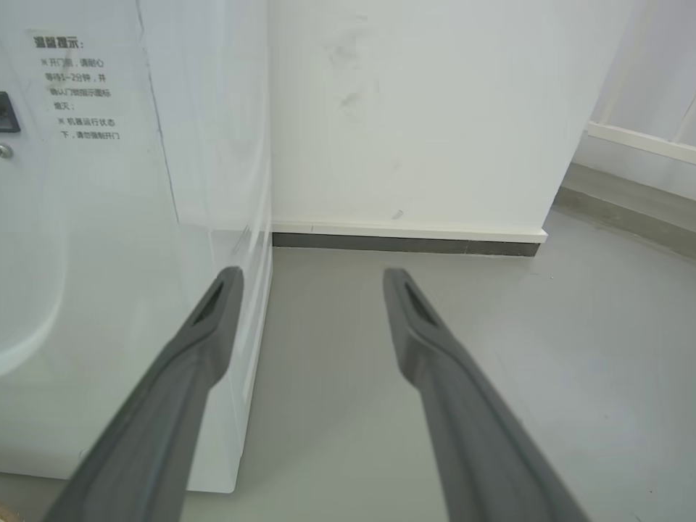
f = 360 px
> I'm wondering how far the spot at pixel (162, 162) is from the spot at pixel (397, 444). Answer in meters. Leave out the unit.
0.525
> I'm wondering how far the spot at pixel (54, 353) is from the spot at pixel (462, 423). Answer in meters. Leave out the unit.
0.325
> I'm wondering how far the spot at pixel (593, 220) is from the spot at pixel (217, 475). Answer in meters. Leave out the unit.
1.304
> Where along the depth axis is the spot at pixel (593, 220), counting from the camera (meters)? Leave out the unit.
1.225
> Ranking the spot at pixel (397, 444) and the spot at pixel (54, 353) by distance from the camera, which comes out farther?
spot at pixel (397, 444)
